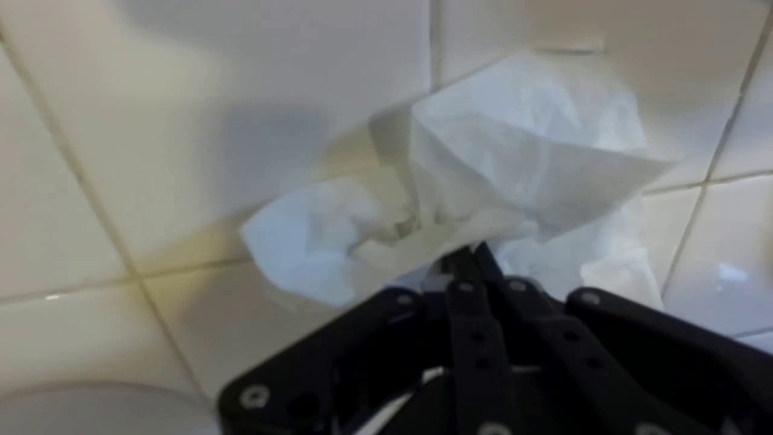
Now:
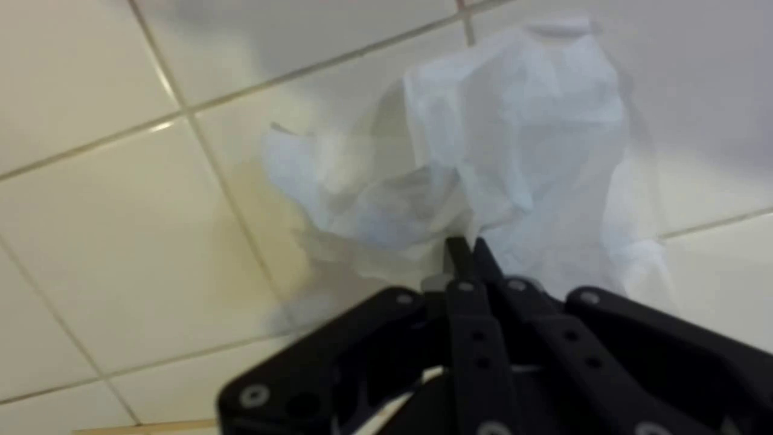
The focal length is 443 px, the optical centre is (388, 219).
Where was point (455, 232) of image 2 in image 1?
moved
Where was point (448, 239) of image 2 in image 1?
moved
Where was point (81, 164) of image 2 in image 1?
out of view
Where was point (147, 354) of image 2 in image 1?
out of view
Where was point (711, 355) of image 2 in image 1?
on the gripper
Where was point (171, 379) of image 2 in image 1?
out of view
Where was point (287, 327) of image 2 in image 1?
out of view
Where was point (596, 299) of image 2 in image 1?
on the gripper
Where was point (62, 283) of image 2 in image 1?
out of view
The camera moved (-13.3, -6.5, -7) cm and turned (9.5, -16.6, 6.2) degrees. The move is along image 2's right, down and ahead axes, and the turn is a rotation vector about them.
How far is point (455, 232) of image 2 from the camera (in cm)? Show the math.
Match in image 1: it moved, so can't triangulate
Estimated depth ~ 16.4 cm
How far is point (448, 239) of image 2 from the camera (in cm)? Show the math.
Match in image 1: it moved, so can't triangulate
Estimated depth ~ 16.5 cm
